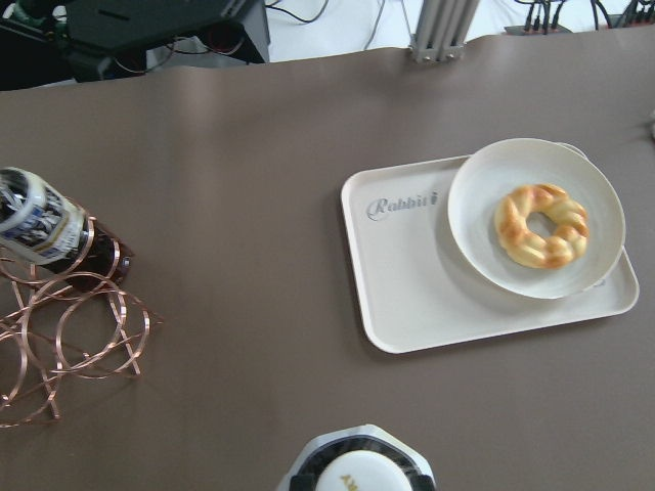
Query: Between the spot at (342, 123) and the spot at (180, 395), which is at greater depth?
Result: the spot at (342, 123)
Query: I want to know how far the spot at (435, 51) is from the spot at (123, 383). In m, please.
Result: about 0.552 meters
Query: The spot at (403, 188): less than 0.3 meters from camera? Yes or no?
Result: no
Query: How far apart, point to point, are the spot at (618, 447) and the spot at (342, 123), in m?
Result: about 0.475 meters
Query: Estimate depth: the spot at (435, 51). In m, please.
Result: about 0.628 meters
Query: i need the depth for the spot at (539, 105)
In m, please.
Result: about 0.624 meters
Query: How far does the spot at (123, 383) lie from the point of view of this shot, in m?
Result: about 0.499 meters
